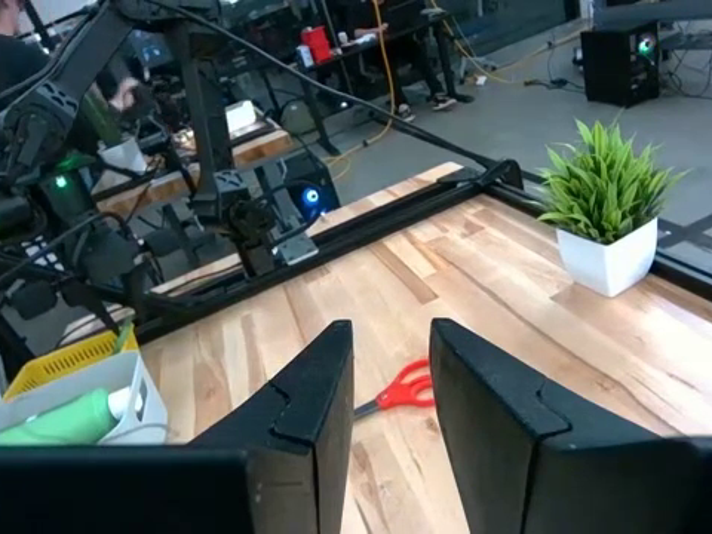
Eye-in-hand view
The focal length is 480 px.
**What's the distance between the spot at (28, 441) and the spot at (195, 31), in millimetres? Digits only.**
493

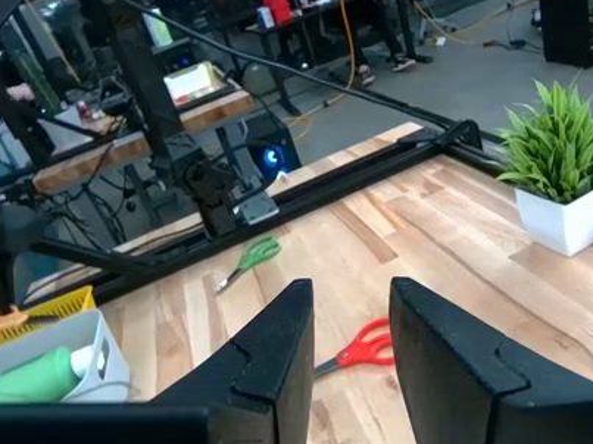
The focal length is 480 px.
**What's the distance between the spot at (15, 365) and the spot at (505, 44), in millimetres? Digits only.**
5162

